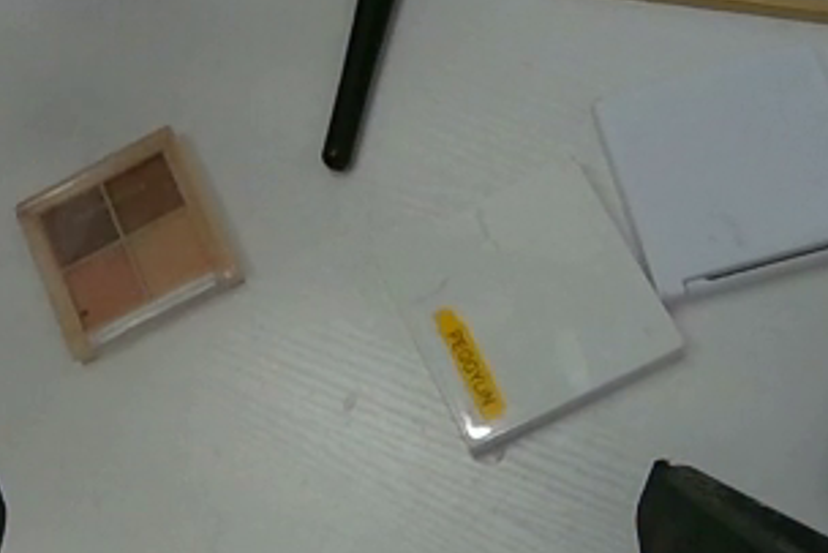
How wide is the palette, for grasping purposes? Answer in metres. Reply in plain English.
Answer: To grasp the palette, the gripper must open about 0.067 metres.
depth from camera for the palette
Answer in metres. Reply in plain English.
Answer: The palette lies at roughly 0.392 metres from the camera.
